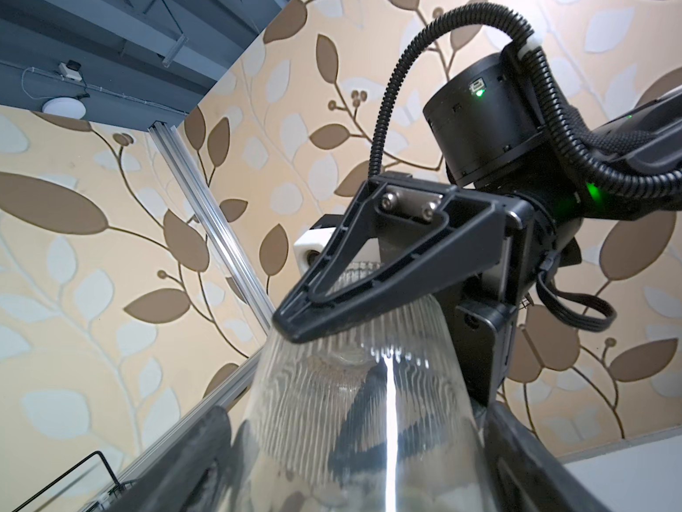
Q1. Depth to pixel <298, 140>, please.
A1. It's 61.5 cm away.

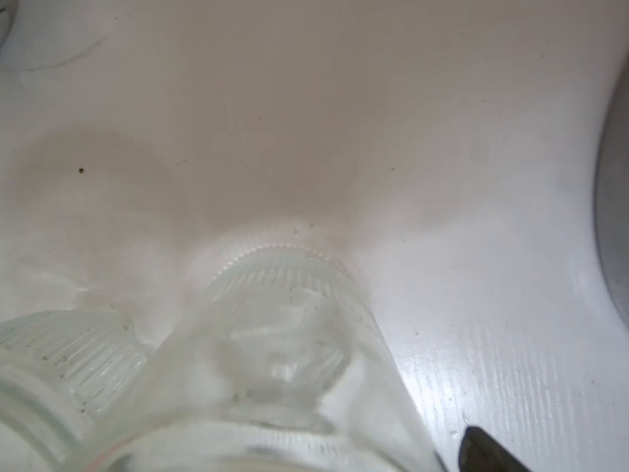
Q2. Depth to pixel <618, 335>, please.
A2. It's 15.6 cm away.

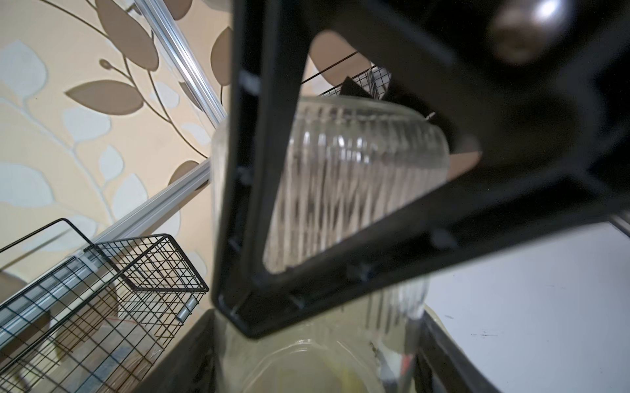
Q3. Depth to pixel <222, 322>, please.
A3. It's 7.2 cm away.

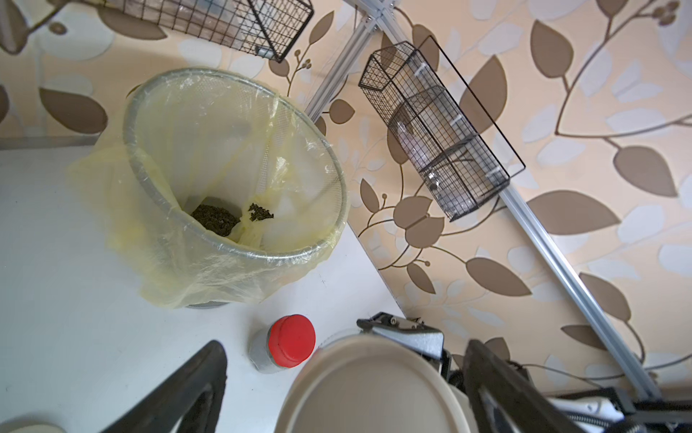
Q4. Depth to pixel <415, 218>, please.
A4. It's 71.5 cm away.

